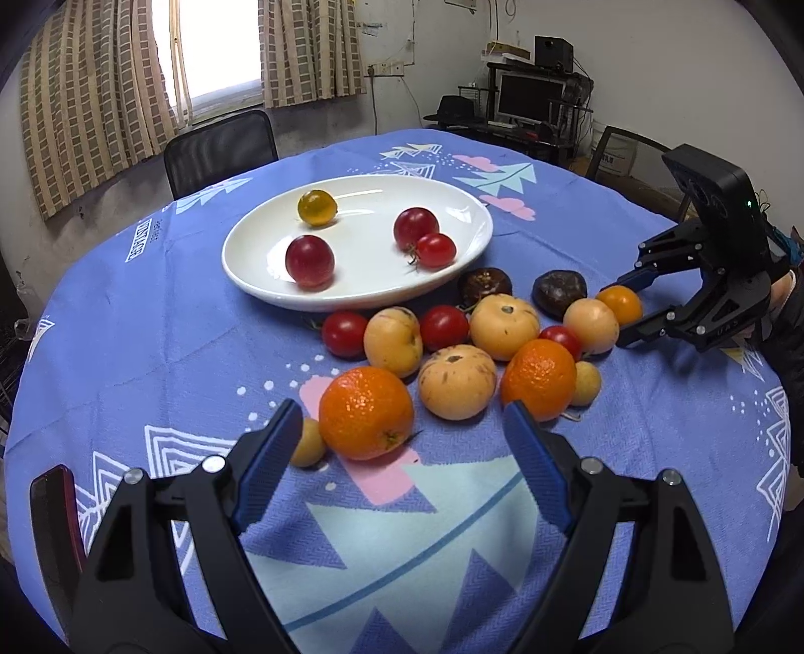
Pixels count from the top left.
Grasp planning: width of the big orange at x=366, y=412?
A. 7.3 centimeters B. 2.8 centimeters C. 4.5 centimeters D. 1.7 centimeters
C
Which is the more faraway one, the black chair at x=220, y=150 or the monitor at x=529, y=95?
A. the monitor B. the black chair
A
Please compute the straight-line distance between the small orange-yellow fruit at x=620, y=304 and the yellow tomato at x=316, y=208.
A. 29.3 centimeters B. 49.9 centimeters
A
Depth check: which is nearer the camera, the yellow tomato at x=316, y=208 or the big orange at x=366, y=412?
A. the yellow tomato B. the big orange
B
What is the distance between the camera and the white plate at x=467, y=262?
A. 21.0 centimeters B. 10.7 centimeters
A
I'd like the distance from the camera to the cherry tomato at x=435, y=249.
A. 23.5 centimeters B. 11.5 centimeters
A
